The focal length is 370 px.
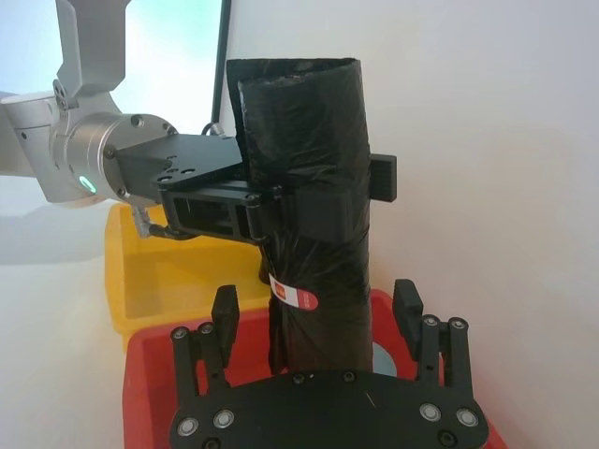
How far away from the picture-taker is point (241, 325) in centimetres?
30.6

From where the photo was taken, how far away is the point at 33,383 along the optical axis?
29.8cm

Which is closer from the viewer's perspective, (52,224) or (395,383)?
(395,383)

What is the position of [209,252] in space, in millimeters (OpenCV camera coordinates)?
(-115, 35, 460)

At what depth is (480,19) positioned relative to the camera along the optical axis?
294 millimetres

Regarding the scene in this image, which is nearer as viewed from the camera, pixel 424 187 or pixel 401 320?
pixel 401 320

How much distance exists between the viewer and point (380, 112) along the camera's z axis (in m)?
0.407

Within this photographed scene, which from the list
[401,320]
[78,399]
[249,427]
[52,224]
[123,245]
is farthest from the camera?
[52,224]

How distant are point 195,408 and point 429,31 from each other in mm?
361

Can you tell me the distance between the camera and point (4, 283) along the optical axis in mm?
367

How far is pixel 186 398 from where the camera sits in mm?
122

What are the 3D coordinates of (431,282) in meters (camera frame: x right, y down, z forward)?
(0.129, 0.057, 0.362)

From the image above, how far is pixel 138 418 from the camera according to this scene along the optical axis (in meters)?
0.226

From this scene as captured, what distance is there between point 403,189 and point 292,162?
29.8 cm

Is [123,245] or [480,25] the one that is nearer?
[480,25]

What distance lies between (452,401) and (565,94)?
238 millimetres

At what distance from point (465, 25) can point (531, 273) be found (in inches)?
8.24

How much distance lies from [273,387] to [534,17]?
0.987ft

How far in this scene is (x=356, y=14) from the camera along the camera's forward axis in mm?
425

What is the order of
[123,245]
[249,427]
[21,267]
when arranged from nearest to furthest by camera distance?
[249,427]
[123,245]
[21,267]

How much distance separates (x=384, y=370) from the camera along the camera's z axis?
27.3 cm

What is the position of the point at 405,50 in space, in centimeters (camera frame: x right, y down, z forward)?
(10.5, -17.4, 36.6)

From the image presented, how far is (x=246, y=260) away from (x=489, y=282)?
273 mm
